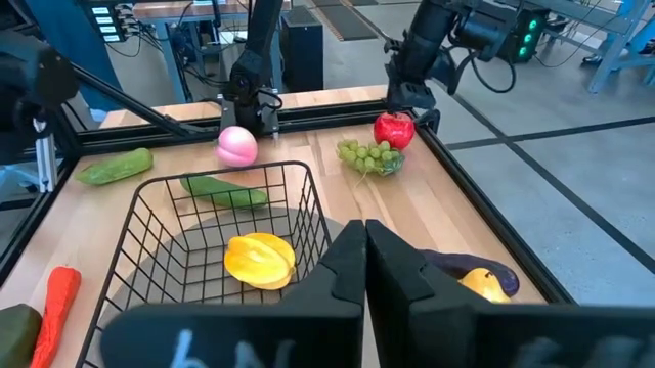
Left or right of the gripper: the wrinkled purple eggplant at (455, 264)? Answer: Right
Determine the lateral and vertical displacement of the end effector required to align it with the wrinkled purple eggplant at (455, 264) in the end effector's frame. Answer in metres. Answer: Right by 0.164 metres, down by 0.205 metres
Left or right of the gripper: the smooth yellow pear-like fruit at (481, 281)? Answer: Right
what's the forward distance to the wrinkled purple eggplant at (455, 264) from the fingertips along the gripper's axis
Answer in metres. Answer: 0.280 metres
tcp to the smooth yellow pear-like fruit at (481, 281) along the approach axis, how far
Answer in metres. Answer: 0.203 metres
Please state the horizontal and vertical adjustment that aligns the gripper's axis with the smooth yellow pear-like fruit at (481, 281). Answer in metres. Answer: Right by 0.160 metres, down by 0.174 metres
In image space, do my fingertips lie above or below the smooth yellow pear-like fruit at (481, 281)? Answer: Above
